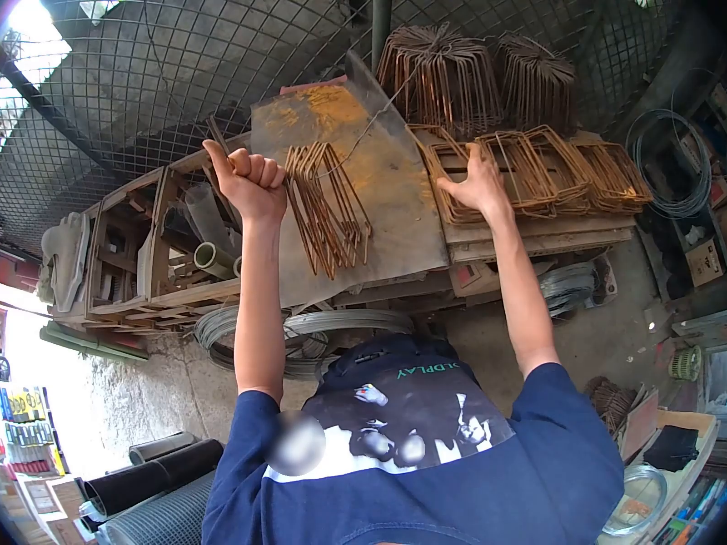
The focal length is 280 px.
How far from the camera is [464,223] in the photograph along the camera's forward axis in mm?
508

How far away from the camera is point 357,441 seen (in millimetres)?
231

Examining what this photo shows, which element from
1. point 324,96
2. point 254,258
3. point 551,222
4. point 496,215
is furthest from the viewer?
point 324,96

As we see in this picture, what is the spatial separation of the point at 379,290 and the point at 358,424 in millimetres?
558

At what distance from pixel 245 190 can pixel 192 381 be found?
1.741 metres

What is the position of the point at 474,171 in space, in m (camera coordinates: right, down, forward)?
(0.172, -0.157, 0.392)

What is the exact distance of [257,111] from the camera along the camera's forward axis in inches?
25.74

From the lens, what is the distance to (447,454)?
19.3 centimetres

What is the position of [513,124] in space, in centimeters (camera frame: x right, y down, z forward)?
(39.6, -38.9, 58.1)

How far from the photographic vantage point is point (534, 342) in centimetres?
34.6

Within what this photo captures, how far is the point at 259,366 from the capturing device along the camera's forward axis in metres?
0.343

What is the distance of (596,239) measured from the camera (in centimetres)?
53.4

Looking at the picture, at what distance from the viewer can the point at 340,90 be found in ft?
2.180

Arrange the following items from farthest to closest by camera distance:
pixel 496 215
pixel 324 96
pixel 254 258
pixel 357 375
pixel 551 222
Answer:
pixel 324 96 → pixel 551 222 → pixel 357 375 → pixel 496 215 → pixel 254 258

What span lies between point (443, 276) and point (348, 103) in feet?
1.828

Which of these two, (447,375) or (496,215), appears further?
(496,215)

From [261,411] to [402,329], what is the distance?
0.743 metres

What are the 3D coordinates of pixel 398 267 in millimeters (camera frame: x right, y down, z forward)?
(61, -10, 494)

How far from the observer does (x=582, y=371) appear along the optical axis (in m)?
1.322

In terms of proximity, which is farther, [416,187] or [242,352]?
[416,187]

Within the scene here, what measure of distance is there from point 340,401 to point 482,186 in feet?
1.188

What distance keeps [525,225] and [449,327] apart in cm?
112.9

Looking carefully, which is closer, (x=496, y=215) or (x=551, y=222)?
(x=496, y=215)
